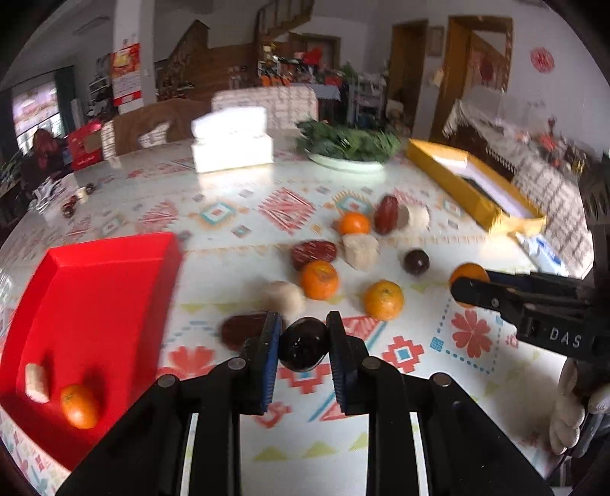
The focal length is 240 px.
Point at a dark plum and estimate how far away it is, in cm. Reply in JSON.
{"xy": [303, 345], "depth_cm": 10.6}
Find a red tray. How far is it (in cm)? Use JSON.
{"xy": [114, 290], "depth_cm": 18.5}
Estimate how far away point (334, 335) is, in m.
0.096
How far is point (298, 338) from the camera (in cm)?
10.7
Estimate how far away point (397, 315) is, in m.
0.175
